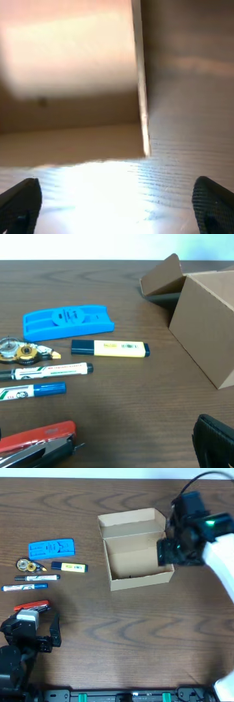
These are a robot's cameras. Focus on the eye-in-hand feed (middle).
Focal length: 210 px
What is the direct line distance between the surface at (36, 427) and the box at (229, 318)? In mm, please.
Around 251 mm.
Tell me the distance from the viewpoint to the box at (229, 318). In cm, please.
Around 25.6 cm.
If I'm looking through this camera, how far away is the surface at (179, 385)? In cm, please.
Around 29.4 cm.
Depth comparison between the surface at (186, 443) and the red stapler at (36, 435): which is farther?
The surface at (186, 443).
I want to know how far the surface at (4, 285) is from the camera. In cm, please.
Around 43.3 cm.
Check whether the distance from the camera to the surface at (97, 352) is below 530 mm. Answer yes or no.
Yes.
